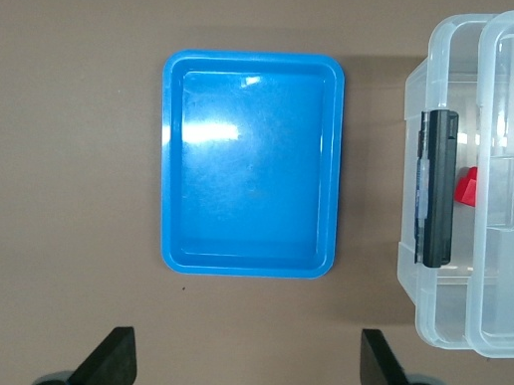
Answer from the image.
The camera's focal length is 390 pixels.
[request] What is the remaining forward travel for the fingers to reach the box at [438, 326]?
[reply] 308 millimetres
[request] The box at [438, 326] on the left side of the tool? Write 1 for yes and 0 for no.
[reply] 0
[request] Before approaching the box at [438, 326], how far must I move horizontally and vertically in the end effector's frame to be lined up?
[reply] 219 millimetres to the right; 116 millimetres down
